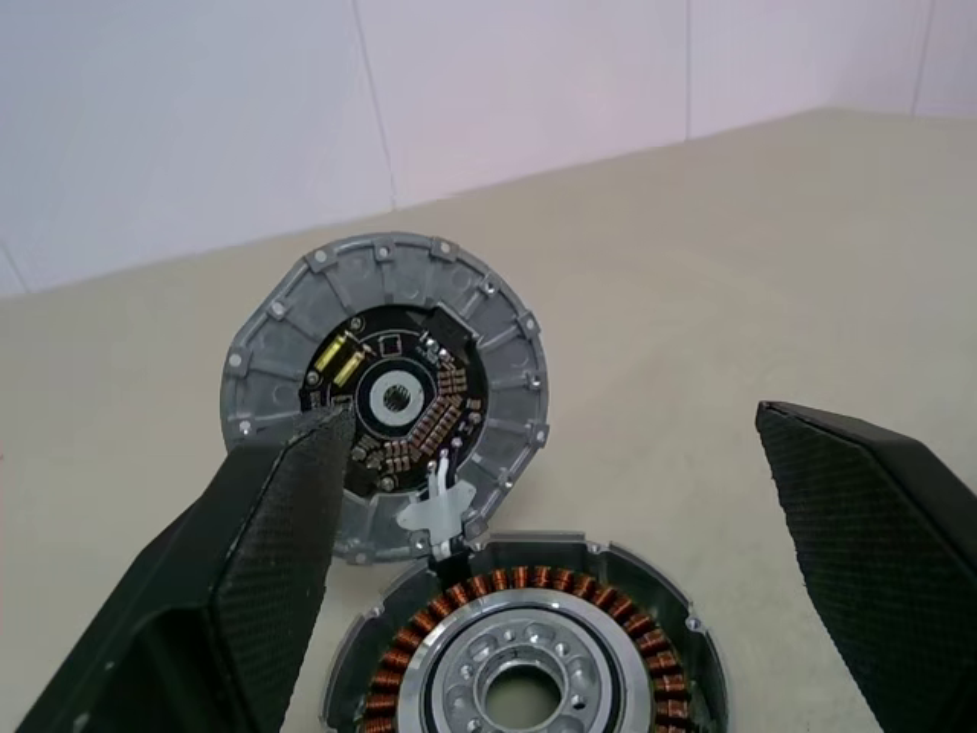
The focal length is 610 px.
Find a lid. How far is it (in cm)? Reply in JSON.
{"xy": [394, 327], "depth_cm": 16.8}
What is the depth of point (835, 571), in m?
0.082
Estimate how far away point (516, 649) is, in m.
0.163
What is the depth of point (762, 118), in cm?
81.9
